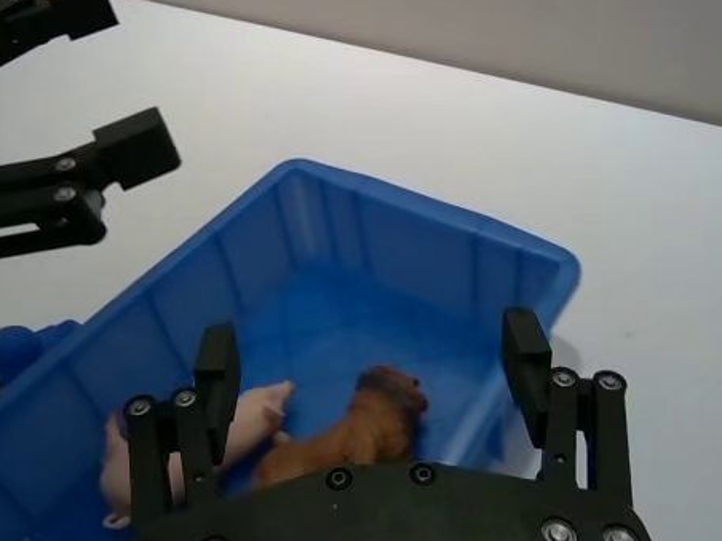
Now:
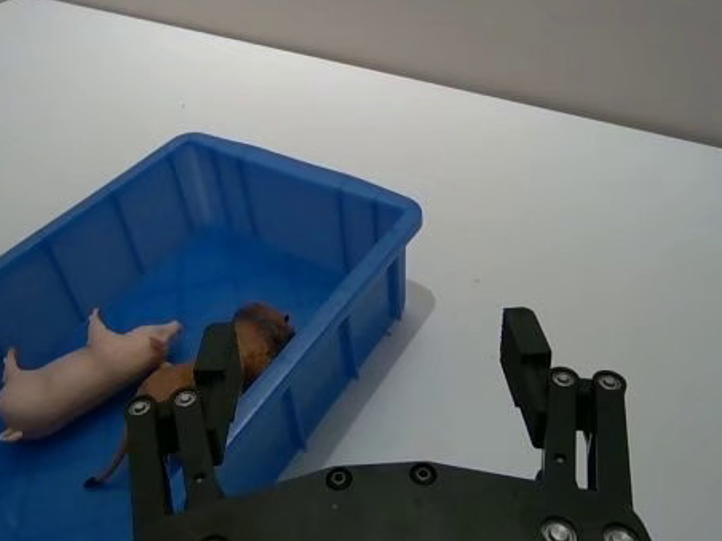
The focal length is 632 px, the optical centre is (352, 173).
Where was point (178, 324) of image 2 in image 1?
[290, 385]
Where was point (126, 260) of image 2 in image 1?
[230, 304]
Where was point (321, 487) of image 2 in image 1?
on the gripper
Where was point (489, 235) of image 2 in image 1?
[639, 277]
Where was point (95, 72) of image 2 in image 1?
[179, 78]
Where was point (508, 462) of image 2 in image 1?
out of view
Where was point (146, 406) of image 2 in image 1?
on the gripper
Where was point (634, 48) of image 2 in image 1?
out of view
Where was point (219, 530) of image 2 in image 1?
on the gripper
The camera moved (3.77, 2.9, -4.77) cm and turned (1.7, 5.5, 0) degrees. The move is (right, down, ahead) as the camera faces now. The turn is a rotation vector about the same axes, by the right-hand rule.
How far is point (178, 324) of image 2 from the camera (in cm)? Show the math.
Same point in image 1: (290, 385)
Lens distortion: small
Corrected for the turn = (290, 385) rotated by (-1.7, -5.5, 0) degrees = (227, 409)
Shift in y = 409 - 324 = 85 px
Pixels from centre = 409 - 173 = 236 px
Depth = (focal length * move down - pixels from centre * move ahead) / shift = (632 * 2.9 - 236 * (-4.77)) / 85 = (1832.8 - (-1125.72)) / 85 = 2958.52 / 85 = 34.8 cm
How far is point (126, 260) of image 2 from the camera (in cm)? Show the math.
Same point in image 1: (230, 304)
Lens distortion: small
Corrected for the turn = (230, 304) rotated by (-1.7, -5.5, 0) degrees = (165, 327)
Shift in y = 327 - 260 = 67 px
Pixels from centre = 327 - 173 = 154 px
Depth = (focal length * move down - pixels from centre * move ahead) / shift = (632 * 2.9 - 154 * (-4.77)) / 67 = (1832.8 - (-734.58)) / 67 = 2567.38 / 67 = 38.3 cm
